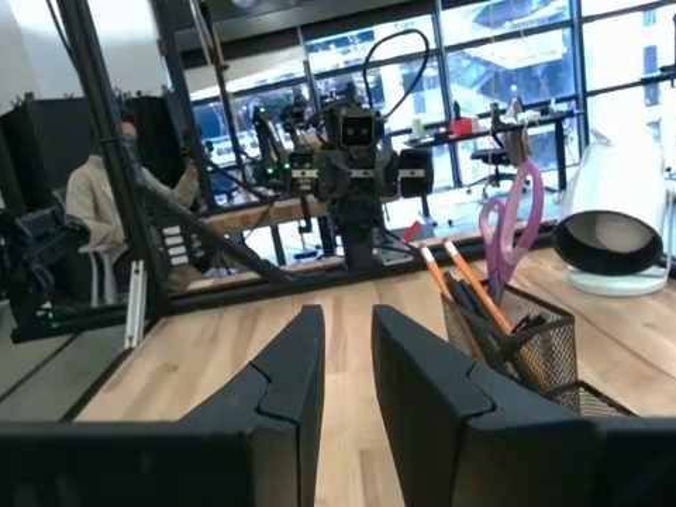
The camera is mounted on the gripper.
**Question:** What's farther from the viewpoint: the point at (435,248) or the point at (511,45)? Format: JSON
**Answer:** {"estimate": "point at (511,45)"}

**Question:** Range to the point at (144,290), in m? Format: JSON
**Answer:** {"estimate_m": 0.745}

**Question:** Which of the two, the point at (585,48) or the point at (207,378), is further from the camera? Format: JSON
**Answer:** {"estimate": "point at (585,48)"}

